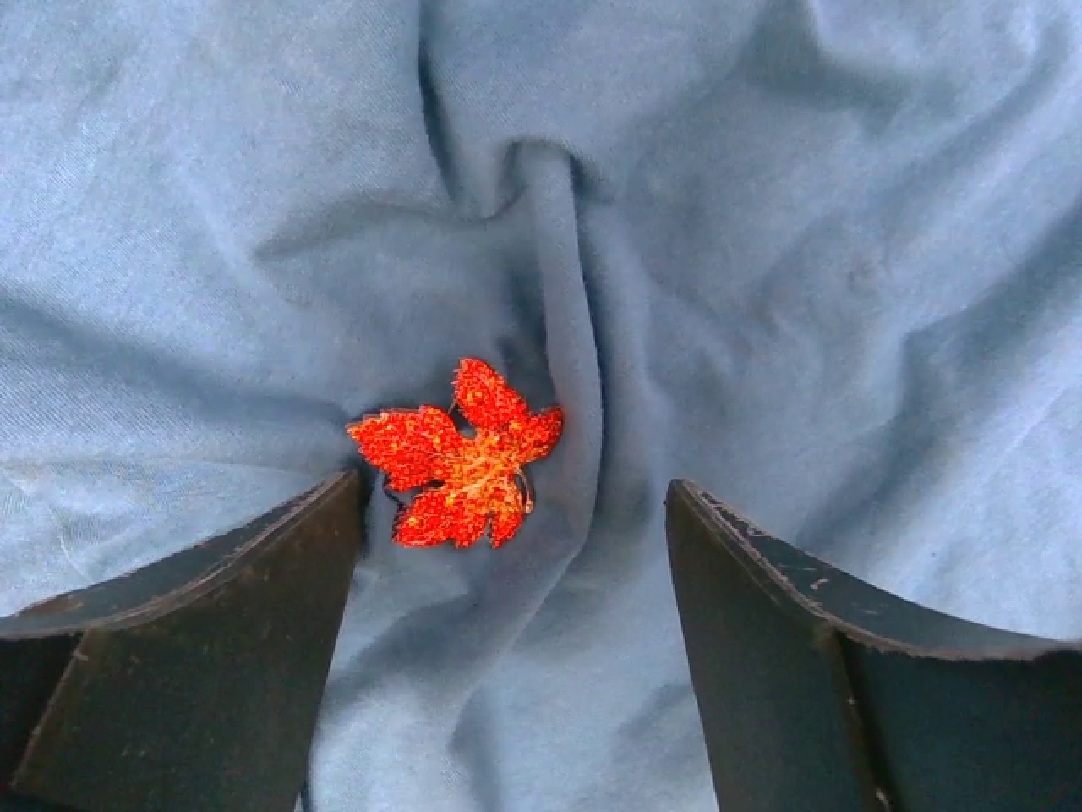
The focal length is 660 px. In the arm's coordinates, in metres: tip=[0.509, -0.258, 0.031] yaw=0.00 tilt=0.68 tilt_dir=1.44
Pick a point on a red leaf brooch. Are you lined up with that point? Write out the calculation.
Red leaf brooch: at (457, 477)
Spot straight below the gripper: (511, 484)
Offset right in the picture ≈ -0.012 m
Offset up in the picture ≈ 0.002 m
Picture right, in the arm's axes = (cos(yaw), sin(yaw)) = (cos(0.00), sin(0.00)) = (1.000, 0.000)
Picture up, in the arm's axes = (-sin(yaw), cos(yaw)) = (0.000, 1.000)
Move = offset right × picture right + offset up × picture up = -0.012 × (1.000, 0.000) + 0.002 × (0.000, 1.000) = (-0.012, 0.002) m
Target = tip + move = (0.509, -0.258) + (-0.012, 0.002) = (0.497, -0.256) m
Length of the move = √((-0.012)² + 0.002²) = 0.012 m
Lined up (within 0.02 m)? 0.012 < 0.02, so yes
